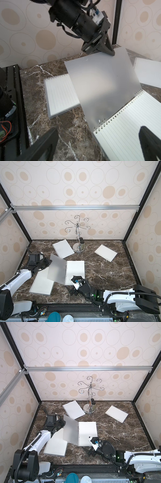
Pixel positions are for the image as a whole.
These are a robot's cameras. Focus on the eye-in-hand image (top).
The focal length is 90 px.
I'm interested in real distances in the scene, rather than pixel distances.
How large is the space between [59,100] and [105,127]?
0.182 m

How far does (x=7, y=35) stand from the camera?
49.7 cm

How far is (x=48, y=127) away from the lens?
281mm

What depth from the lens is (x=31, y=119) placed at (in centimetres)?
30.9

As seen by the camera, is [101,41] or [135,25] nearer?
[101,41]

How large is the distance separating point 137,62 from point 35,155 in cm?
59.7

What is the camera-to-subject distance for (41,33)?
54.7 centimetres

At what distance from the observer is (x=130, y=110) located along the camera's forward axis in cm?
27.7

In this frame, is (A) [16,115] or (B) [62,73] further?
(B) [62,73]

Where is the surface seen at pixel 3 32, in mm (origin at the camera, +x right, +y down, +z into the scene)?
(-338, -205, 486)

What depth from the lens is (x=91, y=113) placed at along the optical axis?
245 millimetres

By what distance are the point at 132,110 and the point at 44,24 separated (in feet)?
1.903

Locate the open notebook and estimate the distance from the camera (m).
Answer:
(151, 122), 0.237 m

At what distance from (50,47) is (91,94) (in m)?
0.467

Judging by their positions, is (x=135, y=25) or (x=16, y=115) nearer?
(x=16, y=115)

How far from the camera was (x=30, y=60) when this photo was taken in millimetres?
592

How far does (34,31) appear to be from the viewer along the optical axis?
20.85 inches

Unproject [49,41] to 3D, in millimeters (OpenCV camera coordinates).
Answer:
(-175, -217, 584)
